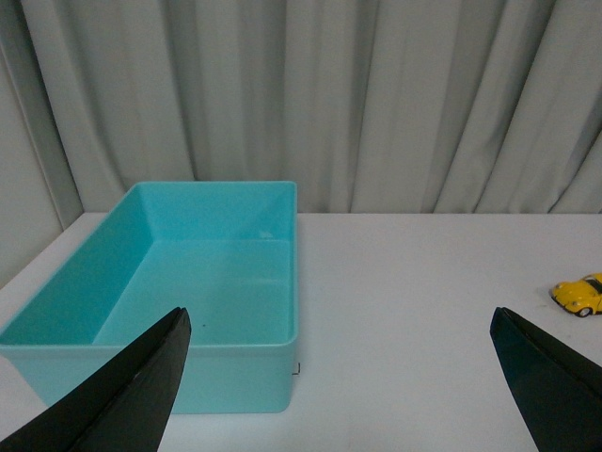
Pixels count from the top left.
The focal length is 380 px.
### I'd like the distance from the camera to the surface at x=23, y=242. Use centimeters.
54.9 centimeters.

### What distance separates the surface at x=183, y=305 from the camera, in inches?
18.6 inches.

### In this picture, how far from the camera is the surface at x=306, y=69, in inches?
21.0 inches.

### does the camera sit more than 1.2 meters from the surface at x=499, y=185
No.

